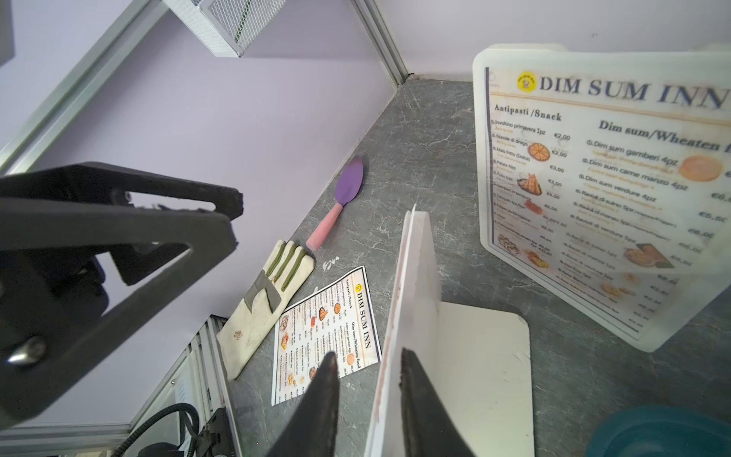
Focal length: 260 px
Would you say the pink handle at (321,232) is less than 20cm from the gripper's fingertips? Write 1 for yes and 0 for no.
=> 0
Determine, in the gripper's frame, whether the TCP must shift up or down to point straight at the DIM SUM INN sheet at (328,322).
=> down
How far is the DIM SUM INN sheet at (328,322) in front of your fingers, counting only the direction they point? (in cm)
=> ~23.8cm
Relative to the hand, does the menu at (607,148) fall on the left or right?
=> right
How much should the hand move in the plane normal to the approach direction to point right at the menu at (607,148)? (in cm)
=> right by 14.2cm; up by 5.7cm
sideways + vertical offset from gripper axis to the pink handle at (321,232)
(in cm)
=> left by 9.1cm; down by 14.4cm
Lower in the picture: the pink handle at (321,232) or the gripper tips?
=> the gripper tips
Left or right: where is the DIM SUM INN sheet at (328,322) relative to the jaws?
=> left
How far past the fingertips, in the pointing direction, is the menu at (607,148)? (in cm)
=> ~9.3cm
